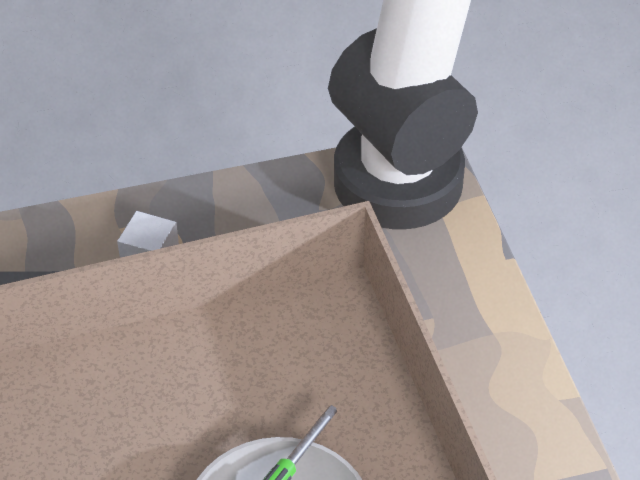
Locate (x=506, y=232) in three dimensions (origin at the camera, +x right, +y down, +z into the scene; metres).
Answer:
(0.285, -0.011, 2.242)

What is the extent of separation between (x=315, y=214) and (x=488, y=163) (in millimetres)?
1240

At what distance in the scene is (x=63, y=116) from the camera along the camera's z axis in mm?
2422

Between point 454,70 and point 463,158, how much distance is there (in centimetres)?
127.9

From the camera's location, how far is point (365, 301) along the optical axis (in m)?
1.17

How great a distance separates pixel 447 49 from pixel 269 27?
1475mm

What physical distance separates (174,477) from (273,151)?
4.398ft

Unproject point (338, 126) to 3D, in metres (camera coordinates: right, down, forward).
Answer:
(0.030, -0.186, 2.402)

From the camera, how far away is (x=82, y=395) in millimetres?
1110

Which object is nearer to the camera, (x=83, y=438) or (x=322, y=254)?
(x=83, y=438)

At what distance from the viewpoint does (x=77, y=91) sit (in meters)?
2.46

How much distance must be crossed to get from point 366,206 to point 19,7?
162.6 centimetres

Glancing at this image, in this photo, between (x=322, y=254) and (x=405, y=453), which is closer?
(x=405, y=453)

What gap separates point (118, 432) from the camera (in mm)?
1088

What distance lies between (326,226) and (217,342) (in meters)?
0.12

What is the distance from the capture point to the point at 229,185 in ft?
4.14

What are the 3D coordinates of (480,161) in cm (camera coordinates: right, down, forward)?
(25.7, -12.6, 234.5)

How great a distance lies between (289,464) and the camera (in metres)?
1.01

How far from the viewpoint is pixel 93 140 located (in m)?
2.38

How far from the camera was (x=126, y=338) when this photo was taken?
114.7 cm

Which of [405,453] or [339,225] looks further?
[339,225]
